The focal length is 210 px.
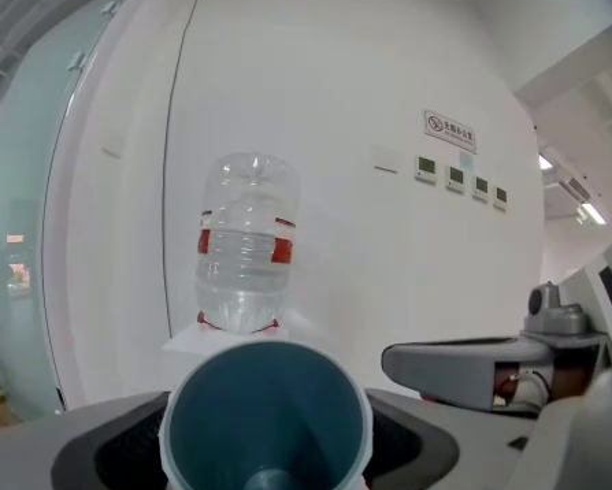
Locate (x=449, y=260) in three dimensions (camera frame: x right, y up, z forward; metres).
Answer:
(0.553, -0.041, 0.745)

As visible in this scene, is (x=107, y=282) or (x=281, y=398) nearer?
(x=281, y=398)

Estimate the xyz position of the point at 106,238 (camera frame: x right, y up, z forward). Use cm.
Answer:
(-74.2, 6.0, 56.7)

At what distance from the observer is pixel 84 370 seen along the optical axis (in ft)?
1.287

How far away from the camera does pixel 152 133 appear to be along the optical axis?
0.645 metres

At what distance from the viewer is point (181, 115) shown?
2.171 ft

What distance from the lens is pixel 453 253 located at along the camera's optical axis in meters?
0.748

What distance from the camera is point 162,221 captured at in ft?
2.061

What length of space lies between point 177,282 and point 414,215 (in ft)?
2.864

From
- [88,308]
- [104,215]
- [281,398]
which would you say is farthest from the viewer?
[104,215]

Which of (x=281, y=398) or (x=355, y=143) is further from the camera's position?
(x=355, y=143)

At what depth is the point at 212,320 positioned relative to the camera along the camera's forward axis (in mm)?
450

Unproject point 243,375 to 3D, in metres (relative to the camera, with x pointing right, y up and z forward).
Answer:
(-0.028, -0.062, 0.082)

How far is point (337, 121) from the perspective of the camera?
727mm

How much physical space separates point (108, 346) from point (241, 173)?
2.797 feet

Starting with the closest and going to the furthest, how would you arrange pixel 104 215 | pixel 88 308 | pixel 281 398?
pixel 281 398 → pixel 88 308 → pixel 104 215

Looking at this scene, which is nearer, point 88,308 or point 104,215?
point 88,308

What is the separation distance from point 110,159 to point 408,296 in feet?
4.028

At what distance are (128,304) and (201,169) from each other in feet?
1.944

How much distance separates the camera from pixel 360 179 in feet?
2.372

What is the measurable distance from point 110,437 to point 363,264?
730 millimetres

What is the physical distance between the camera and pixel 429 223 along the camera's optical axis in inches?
29.24

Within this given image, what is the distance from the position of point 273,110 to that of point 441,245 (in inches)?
30.61
